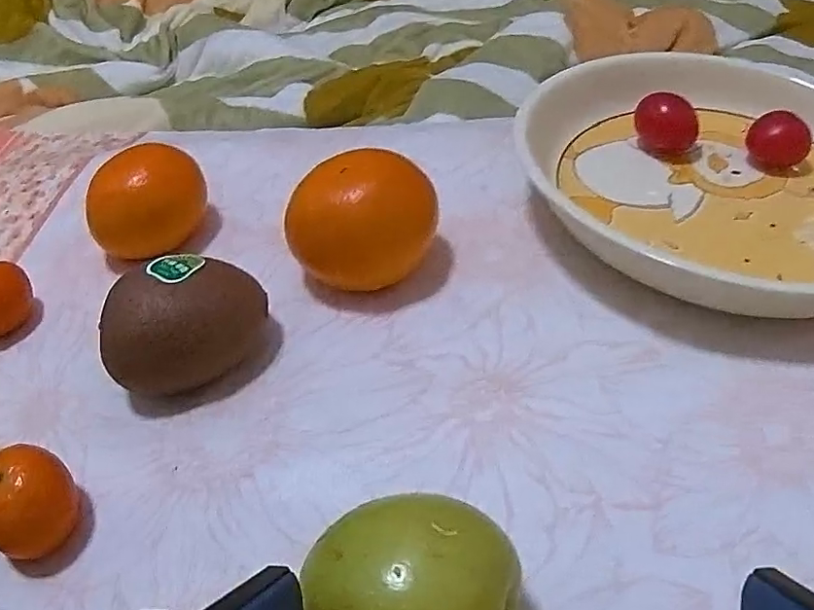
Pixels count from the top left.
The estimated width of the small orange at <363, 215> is 6 cm.
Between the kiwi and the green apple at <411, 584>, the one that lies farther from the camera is the kiwi.
